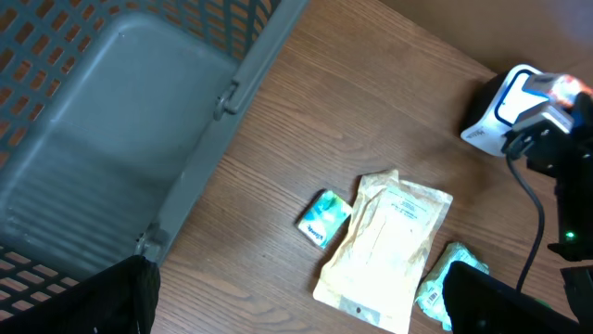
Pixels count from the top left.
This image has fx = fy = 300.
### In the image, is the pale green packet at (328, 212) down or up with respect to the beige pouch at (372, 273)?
up

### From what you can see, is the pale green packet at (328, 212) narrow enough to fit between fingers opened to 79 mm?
yes

